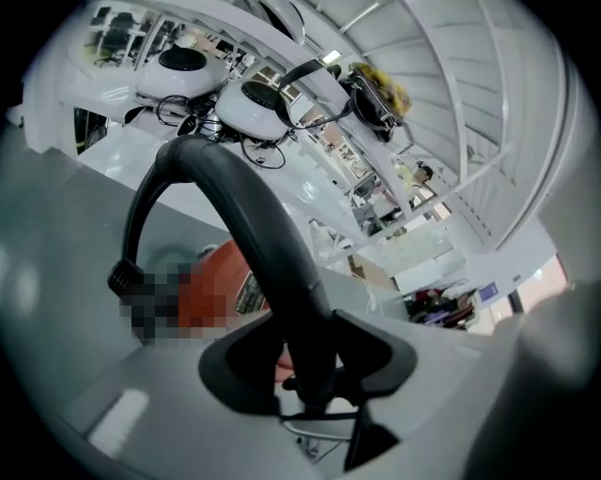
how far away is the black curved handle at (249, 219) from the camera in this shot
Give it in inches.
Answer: 2.1 inches or so.
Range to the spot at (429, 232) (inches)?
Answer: It's roughly 110.5 inches from the lens.
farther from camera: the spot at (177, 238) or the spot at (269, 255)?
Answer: The spot at (177, 238) is the farther one.
